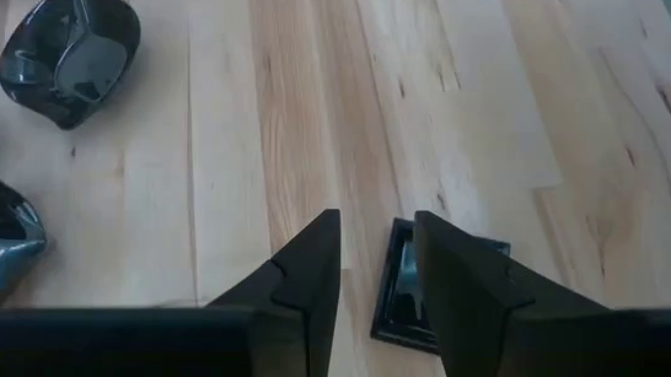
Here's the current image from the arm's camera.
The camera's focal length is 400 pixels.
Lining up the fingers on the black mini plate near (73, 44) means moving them 19.2 cm left and 3.5 cm up.
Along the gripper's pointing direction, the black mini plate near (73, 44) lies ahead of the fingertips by 18.4 cm.
